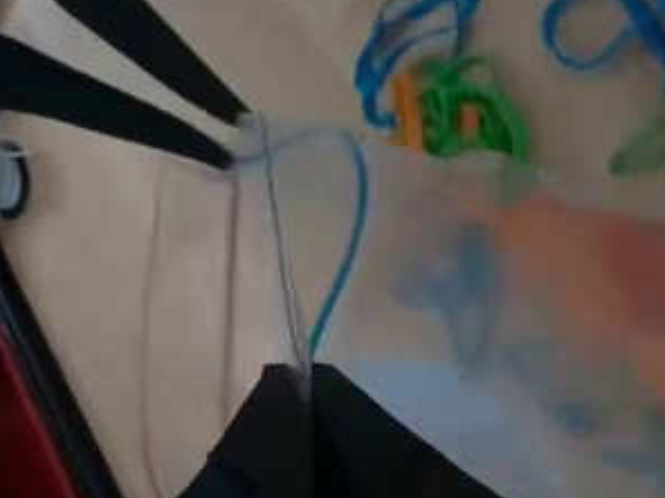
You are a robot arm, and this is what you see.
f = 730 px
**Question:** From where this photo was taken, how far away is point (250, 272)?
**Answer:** roughly 0.429 metres

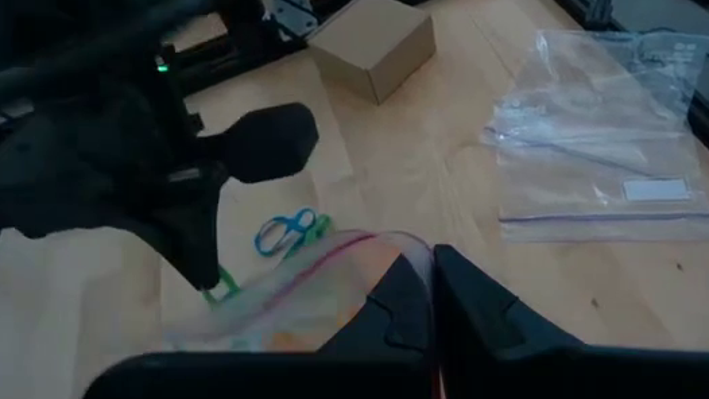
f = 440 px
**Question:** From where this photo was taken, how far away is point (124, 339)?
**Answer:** roughly 0.419 metres

